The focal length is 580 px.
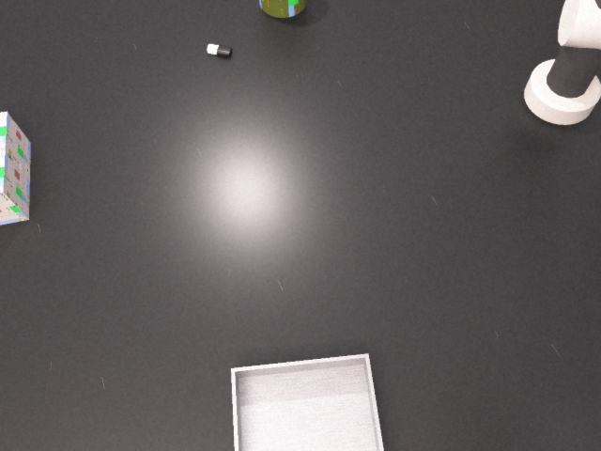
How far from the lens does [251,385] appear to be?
0.62m

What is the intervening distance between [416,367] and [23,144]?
0.57m

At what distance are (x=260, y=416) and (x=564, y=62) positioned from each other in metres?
0.56

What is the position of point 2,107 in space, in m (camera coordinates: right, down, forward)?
(-0.423, -0.167, 0.815)

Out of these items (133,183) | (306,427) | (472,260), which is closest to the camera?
(306,427)

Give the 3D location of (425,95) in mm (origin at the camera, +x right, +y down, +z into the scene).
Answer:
(175, -182, 803)

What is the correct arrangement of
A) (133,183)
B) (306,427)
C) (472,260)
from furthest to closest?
(133,183) > (472,260) > (306,427)

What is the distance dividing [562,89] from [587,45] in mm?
84

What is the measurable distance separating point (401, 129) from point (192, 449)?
1.559 ft

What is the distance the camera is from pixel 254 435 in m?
0.60

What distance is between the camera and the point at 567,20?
672mm

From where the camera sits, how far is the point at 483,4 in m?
0.88

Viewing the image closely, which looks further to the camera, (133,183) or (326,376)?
(133,183)

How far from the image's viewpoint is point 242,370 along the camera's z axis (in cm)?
59.9

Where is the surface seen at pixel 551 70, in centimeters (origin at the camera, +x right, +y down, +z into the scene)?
(32.6, -20.1, 74.7)

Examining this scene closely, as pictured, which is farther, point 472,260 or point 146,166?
point 146,166

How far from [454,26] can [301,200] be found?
375 millimetres

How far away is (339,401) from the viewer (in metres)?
0.61

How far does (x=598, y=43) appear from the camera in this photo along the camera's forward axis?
2.157 feet

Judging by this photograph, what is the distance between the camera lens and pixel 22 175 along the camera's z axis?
733 mm

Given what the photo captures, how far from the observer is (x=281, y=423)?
0.60m

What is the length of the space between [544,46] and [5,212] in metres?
0.77
